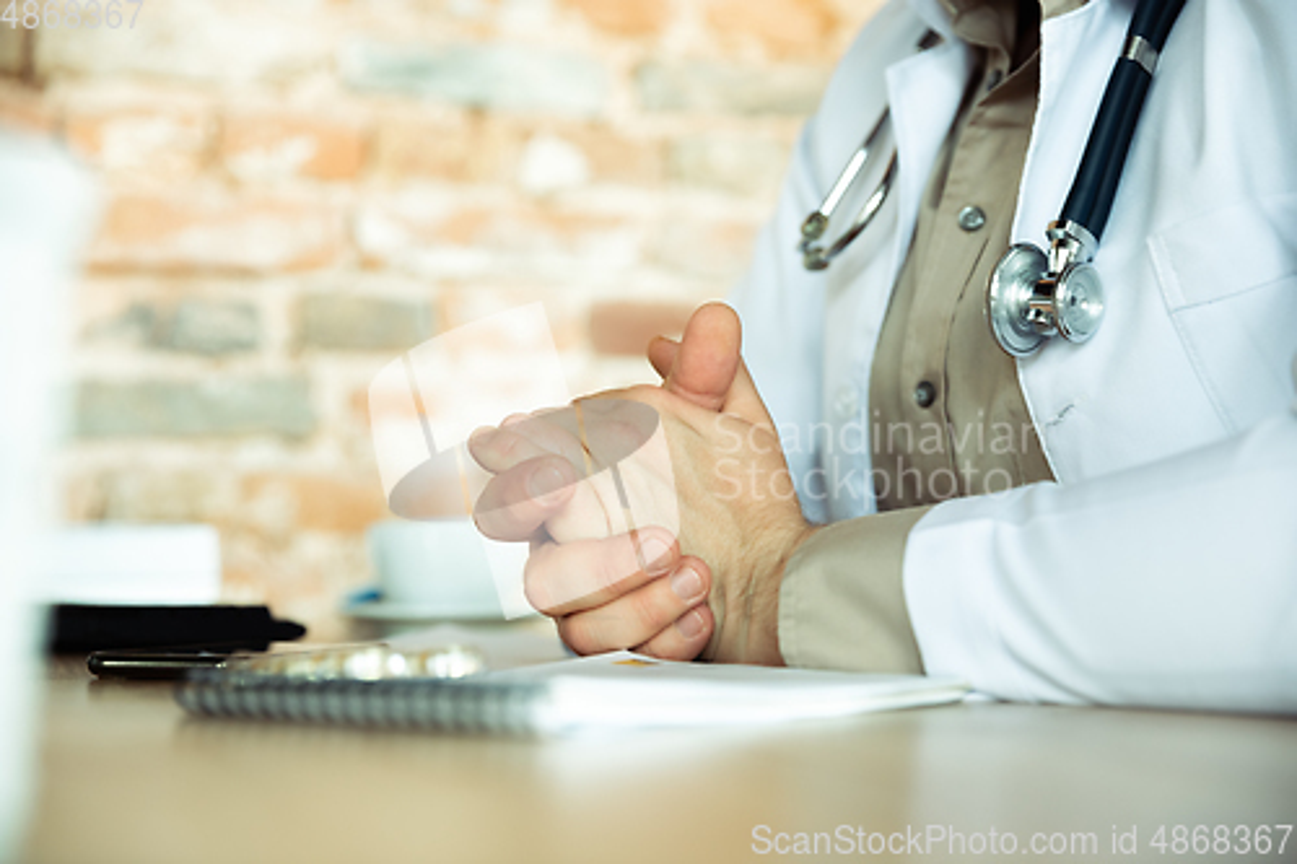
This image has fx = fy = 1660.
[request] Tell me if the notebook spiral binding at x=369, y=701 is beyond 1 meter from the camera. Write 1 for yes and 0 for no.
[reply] 0
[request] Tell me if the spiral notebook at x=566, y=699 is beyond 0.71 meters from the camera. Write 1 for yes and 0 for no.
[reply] 0
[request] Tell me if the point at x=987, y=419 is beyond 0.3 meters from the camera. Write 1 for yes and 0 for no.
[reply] 1
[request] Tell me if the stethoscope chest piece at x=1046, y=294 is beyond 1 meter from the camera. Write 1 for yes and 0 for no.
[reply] 0
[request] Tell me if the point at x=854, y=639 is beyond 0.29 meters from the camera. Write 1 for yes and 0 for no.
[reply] 1
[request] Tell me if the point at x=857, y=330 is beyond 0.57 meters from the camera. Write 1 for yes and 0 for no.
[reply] 1
